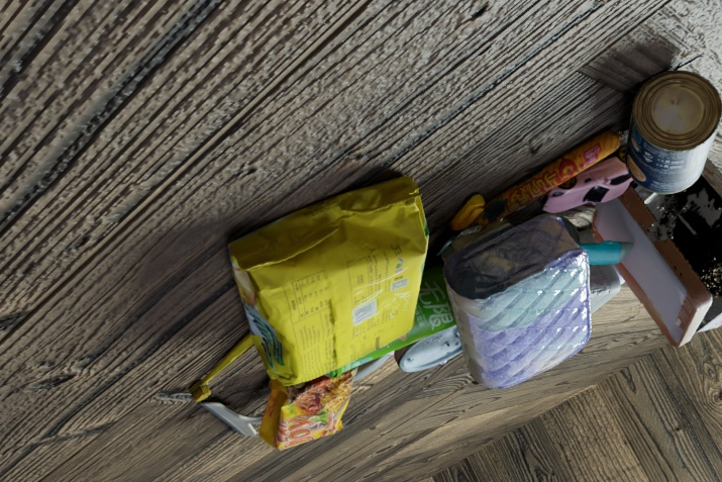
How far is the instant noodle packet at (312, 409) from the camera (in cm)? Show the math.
Edges: (259, 437), (354, 369)
Actual size ≈ 14.0 cm
Size in the image = sqrt((354 - 259)^2 + (437 - 369)^2) = 117 px
Focal length ≈ 930 px
Distance from the camera = focal length * actual size / size in the image = 930 * 14.0 / 117 = 111.3 cm
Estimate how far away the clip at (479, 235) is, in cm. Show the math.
Edges: (439, 253), (506, 218)
Actual size ≈ 7.3 cm
Size in the image = sqrt((506 - 439)^2 + (253 - 218)^2) = 76 px
Distance from the camera = focal length * actual size / size in the image = 930 * 7.3 / 76 = 89.3 cm
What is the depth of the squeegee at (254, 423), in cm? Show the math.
Edges: (199, 405), (391, 356)
Actual size ≈ 25.3 cm
Size in the image = sqrt((391 - 199)^2 + (405 - 356)^2) = 198 px
Distance from the camera = focal length * actual size / size in the image = 930 * 25.3 / 198 = 118.8 cm
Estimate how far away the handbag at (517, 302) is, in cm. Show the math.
Edges: (498, 230), (548, 370)
Actual size ≈ 14.8 cm
Size in the image = sqrt((548 - 498)^2 + (370 - 230)^2) = 149 px
Distance from the camera = focal length * actual size / size in the image = 930 * 14.8 / 149 = 92.4 cm
